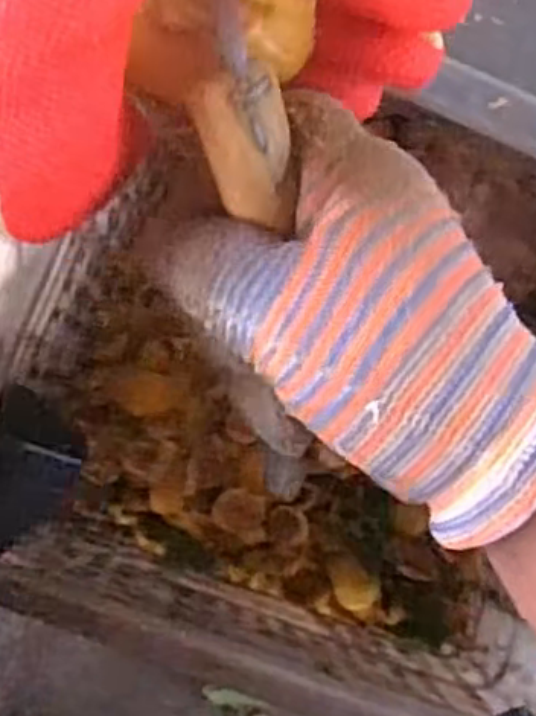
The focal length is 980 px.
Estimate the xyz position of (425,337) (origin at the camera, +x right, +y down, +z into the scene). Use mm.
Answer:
(37, -5, 228)

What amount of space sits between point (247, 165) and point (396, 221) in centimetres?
4.1

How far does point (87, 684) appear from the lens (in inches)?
31.34

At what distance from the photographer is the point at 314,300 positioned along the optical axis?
0.756ft

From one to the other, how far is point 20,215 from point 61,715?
620 mm

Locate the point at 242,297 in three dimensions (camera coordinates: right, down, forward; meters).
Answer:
(-0.006, -0.015, 0.237)

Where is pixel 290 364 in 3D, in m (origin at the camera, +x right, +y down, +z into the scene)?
(0.005, 0.001, 0.233)

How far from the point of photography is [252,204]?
25.0 cm

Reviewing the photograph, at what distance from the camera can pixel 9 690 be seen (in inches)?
30.48

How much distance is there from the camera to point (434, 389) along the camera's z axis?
0.749 feet

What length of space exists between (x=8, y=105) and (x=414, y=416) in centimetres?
11.7

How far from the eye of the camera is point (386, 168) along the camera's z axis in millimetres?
246

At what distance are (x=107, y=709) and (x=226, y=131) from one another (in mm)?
642

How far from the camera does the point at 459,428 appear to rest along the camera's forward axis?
0.231 metres

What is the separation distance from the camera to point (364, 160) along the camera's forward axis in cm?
24.5

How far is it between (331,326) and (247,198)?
4.4 cm

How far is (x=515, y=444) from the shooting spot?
0.757 feet
